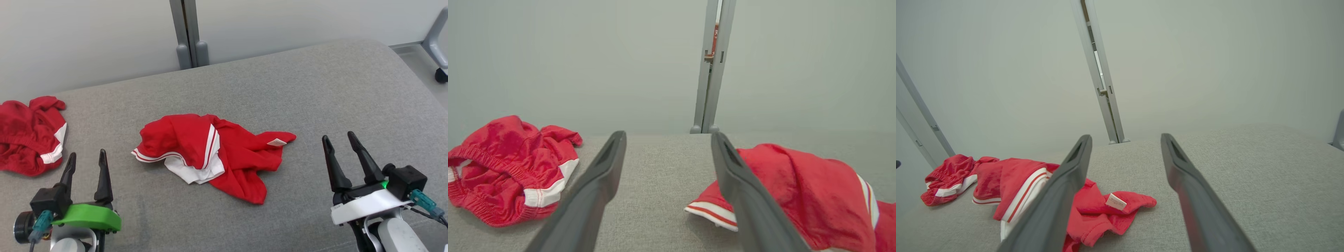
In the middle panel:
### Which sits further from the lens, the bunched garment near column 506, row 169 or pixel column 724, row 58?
Pixel column 724, row 58

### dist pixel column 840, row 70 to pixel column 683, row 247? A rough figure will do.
About 85 centimetres

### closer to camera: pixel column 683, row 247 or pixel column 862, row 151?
Pixel column 683, row 247

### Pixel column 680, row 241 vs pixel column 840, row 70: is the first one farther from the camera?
No

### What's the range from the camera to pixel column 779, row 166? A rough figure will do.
About 20 centimetres

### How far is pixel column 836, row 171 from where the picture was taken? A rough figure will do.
About 21 centimetres

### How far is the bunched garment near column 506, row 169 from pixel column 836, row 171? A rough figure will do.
About 38 centimetres

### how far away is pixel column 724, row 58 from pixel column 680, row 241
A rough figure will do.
About 60 centimetres

